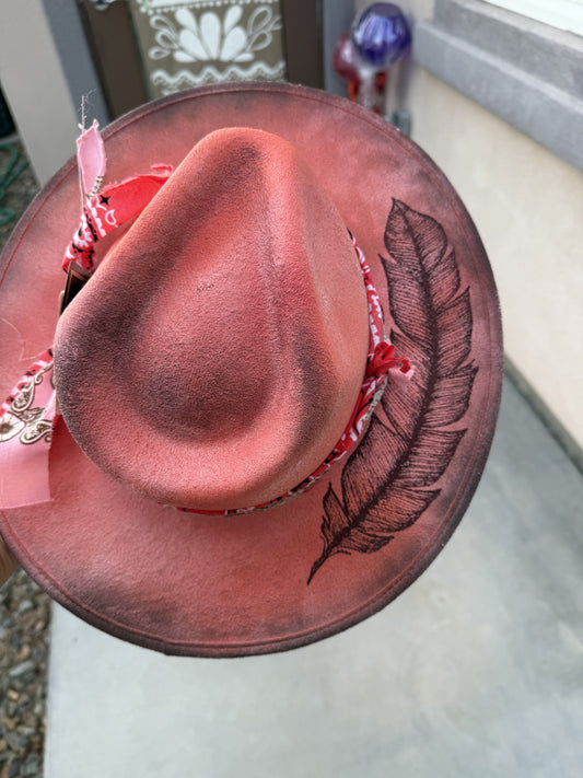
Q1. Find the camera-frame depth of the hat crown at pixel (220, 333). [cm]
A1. 32.1 centimetres

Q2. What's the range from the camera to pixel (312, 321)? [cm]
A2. 31.4 centimetres

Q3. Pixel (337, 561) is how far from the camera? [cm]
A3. 41.4 centimetres

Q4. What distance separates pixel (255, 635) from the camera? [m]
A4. 0.405 metres

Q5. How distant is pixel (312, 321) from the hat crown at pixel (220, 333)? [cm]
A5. 4.5 centimetres

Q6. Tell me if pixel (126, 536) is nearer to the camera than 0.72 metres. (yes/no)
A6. Yes

